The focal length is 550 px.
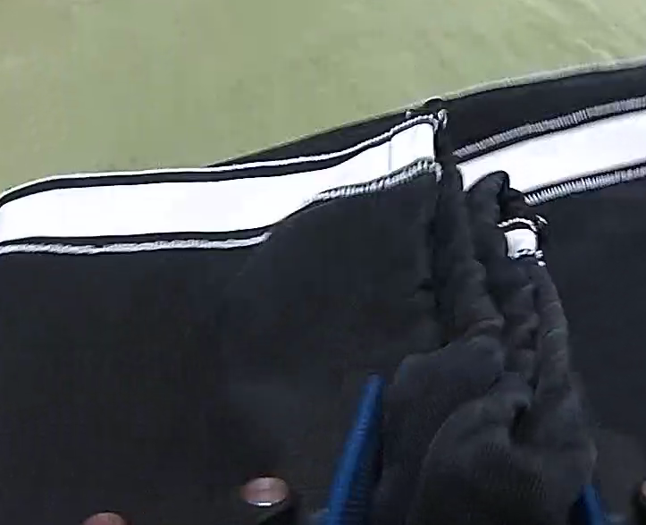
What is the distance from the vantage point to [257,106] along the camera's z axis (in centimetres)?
35.0

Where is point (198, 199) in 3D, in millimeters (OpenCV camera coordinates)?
(-60, -29, 256)

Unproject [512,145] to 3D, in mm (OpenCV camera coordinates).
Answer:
(97, -61, 269)

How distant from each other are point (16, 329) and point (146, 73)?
0.24 metres

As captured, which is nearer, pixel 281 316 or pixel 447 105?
pixel 281 316

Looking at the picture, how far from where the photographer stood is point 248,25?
1.380ft

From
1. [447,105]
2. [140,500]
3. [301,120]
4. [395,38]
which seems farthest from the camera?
[395,38]

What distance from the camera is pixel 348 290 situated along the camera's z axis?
0.668 feet

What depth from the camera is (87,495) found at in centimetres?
18.4

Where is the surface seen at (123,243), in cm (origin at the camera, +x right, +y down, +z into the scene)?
(-9.4, -0.8, 24.6)

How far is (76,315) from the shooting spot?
22.8cm

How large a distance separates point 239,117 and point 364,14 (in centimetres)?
14.6

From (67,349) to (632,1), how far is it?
49.5cm

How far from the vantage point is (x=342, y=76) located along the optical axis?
0.36m

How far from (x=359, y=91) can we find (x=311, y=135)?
0.06m

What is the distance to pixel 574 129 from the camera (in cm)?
26.7

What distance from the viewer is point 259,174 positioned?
0.864 ft

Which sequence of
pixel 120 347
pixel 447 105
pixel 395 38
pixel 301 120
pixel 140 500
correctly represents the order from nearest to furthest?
pixel 140 500 < pixel 120 347 < pixel 447 105 < pixel 301 120 < pixel 395 38

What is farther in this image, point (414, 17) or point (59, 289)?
point (414, 17)

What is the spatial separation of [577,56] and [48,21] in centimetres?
53.2

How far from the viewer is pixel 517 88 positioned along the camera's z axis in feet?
0.95

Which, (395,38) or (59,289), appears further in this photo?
(395,38)

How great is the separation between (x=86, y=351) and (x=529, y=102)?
10.15 inches
